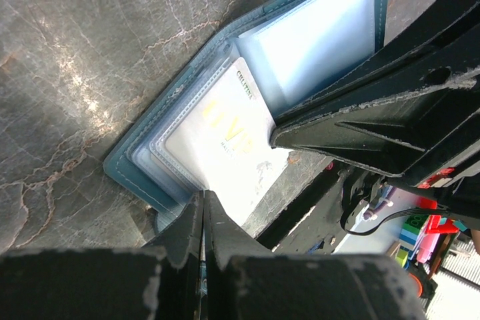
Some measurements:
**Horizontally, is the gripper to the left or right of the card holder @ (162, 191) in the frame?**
Right

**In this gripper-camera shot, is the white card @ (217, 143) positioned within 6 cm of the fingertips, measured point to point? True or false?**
True

